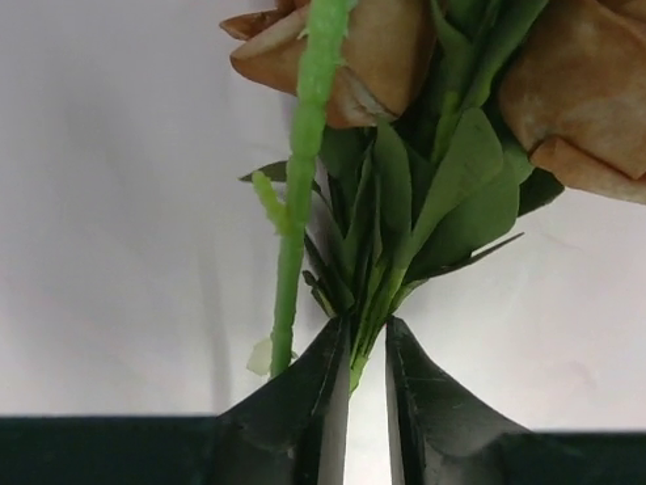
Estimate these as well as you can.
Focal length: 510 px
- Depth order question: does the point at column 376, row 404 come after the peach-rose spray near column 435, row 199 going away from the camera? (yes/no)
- Yes.
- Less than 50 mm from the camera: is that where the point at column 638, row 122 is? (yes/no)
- No.
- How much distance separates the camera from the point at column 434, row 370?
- Roughly 10.0 cm.
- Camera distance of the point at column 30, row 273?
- Roughly 13.5 cm.
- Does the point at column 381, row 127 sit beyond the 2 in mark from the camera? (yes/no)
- Yes.
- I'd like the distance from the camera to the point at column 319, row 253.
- Roughly 14.0 cm.
